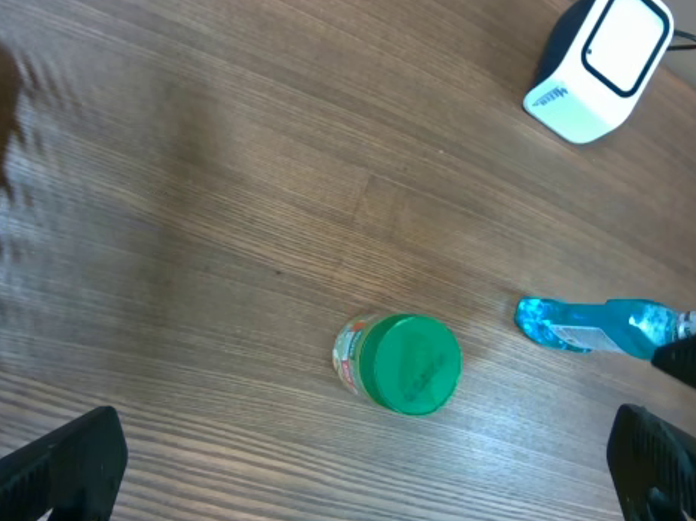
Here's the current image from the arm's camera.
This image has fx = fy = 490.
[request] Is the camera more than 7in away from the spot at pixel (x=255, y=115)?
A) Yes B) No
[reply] A
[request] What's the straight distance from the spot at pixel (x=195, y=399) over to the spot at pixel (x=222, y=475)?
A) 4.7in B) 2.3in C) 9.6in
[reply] B
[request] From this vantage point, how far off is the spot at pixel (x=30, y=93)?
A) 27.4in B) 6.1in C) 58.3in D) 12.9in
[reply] D
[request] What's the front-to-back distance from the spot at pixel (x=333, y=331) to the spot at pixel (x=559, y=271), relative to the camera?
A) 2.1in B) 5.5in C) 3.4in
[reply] C
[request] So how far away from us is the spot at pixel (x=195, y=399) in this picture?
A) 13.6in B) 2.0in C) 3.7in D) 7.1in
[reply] A
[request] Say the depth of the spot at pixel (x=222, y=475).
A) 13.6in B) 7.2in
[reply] A
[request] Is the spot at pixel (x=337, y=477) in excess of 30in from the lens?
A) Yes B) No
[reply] B
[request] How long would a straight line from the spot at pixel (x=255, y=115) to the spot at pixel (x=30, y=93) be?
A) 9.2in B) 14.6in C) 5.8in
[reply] C
